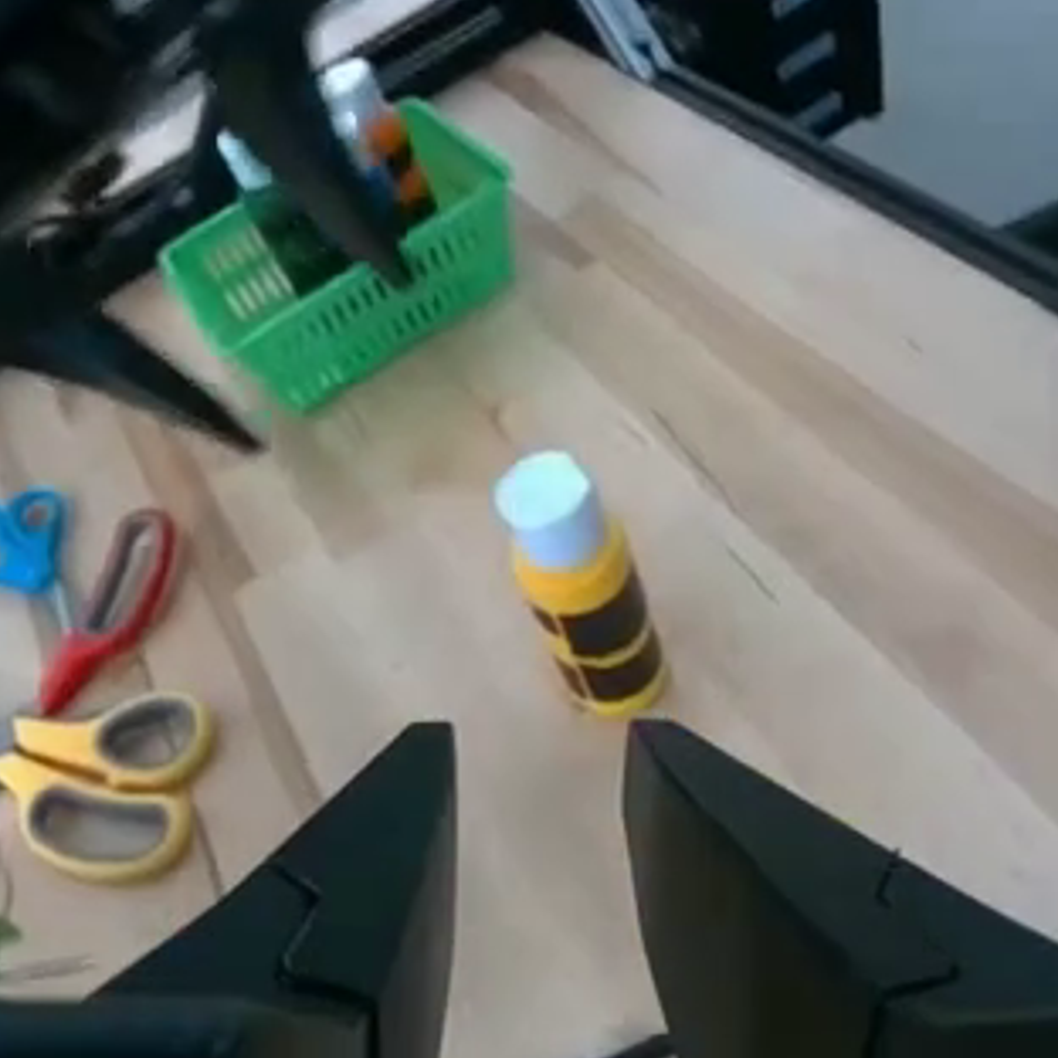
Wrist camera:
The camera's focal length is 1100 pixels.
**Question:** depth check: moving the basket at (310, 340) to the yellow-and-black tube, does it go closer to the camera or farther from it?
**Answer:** Closer.

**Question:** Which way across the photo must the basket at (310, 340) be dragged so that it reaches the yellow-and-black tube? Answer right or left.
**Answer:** Right.

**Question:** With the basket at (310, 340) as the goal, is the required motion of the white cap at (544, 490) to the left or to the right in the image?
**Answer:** Left.

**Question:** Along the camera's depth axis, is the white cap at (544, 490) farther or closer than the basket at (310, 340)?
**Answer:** Closer.

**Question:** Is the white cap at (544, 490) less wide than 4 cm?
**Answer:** Yes.

